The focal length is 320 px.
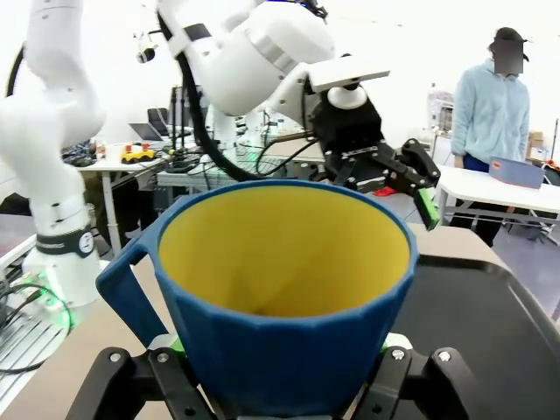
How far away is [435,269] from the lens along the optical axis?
0.438m

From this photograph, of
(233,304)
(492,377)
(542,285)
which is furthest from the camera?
(542,285)

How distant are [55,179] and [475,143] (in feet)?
5.566

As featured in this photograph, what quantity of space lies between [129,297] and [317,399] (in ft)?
0.248

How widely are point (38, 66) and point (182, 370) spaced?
56.0 centimetres

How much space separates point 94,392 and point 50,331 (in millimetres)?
534

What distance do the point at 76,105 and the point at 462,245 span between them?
74.5 cm

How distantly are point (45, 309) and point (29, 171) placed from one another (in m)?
0.258

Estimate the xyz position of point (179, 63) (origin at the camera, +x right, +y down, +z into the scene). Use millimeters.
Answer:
(-145, -220, 399)

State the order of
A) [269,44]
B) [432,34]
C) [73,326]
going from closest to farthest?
[269,44]
[73,326]
[432,34]

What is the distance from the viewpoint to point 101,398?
7.2 cm

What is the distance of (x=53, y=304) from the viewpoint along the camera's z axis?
0.458 m

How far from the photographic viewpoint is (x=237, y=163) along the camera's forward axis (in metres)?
1.809

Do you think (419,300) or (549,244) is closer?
(419,300)

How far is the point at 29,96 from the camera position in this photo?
348mm

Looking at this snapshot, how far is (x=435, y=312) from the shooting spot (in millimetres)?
341

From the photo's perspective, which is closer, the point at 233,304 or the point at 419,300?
the point at 233,304

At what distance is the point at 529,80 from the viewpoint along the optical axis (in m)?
2.845

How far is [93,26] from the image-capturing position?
263.7cm

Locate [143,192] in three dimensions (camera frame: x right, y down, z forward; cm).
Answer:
(-100.1, -17.9, 213.9)

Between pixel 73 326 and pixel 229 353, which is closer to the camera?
pixel 229 353

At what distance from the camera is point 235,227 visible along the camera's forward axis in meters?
0.116

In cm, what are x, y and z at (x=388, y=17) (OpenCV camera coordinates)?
(142.7, -265.2, 341.3)
